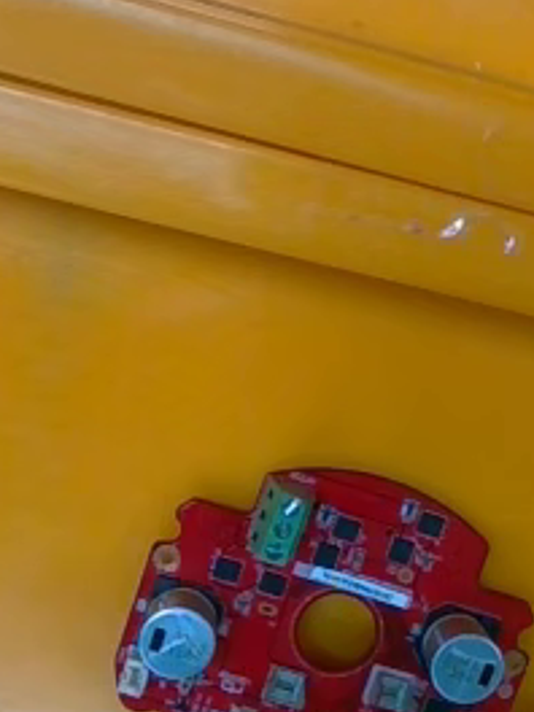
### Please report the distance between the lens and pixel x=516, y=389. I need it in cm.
Roughly 23.3 cm

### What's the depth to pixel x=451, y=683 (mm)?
Roughly 226 mm

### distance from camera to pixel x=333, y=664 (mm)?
Roughly 246 mm

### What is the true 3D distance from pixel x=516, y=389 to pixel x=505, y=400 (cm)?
Roughly 0.3 cm

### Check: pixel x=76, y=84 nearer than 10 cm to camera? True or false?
False

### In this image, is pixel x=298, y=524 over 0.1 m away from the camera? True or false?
True

